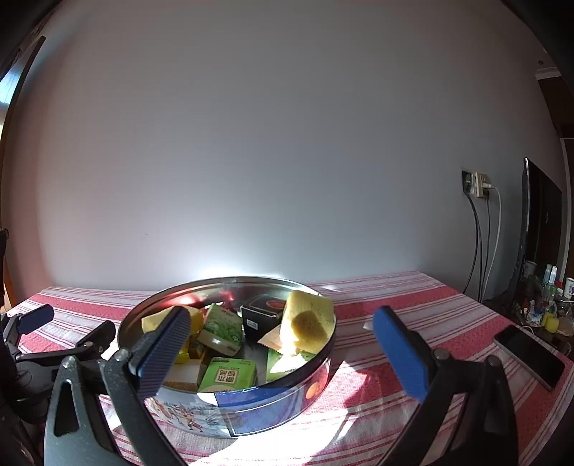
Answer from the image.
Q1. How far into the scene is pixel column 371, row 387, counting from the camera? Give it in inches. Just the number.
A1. 7.2

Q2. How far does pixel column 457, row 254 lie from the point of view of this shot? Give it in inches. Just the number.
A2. 21.1

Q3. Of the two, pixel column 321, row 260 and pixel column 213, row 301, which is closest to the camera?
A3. pixel column 213, row 301

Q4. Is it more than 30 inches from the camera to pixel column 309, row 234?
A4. no

